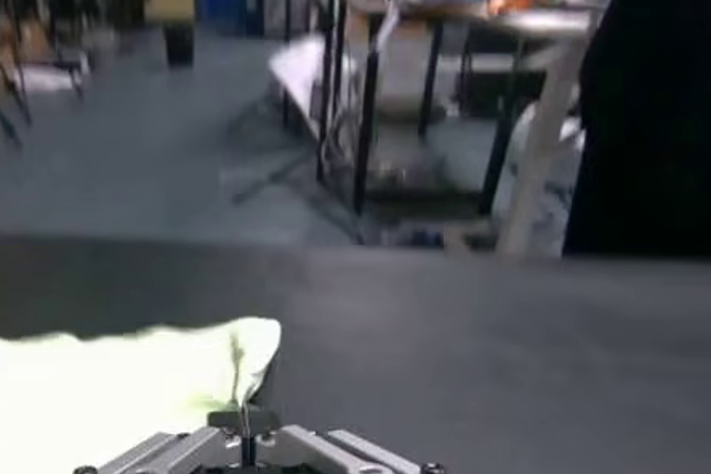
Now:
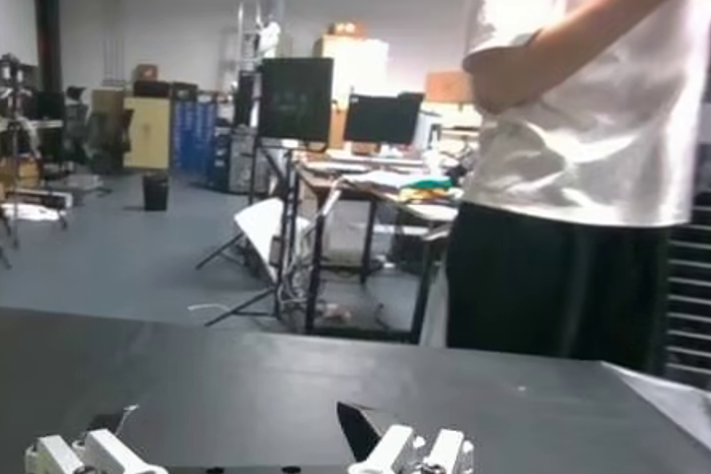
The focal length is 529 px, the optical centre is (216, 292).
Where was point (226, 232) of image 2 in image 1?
[260, 84]
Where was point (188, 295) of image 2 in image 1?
[218, 163]
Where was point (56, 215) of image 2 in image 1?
[71, 81]
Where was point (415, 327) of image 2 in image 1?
[489, 185]
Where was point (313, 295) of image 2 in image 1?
[363, 152]
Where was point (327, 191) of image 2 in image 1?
[382, 17]
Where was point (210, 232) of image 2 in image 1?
[242, 86]
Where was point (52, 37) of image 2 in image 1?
out of view
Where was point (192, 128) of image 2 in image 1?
out of view
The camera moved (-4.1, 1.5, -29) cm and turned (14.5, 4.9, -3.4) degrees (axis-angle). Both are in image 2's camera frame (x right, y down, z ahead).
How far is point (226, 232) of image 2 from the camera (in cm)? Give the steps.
Same point in image 1: (260, 84)
Lens distortion: small
With the camera's turn undone = (260, 84) rotated by (-14.5, -4.9, 3.4) degrees = (221, 229)
Disparity in x = 221 − 226 = -5 px, too small to triangulate
Estimated depth ≈ 457.3 cm
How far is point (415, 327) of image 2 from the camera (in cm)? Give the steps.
Same point in image 1: (489, 185)
Lens distortion: small
With the camera's turn undone = (489, 185) rotated by (-14.5, -4.9, 3.4) degrees = (432, 336)
Disparity in x = 432 − 415 = 17 px
Pixels from centre = 432 − 216 = 216 px
Depth = (focal length × move right − pixels from centre × move ahead) / disparity = (529 × (-4.1) − 216 × (-29)) / 17 = (-2168.9 − (-6264)) / 17 = 4095.1 / 17 = 240.9 cm
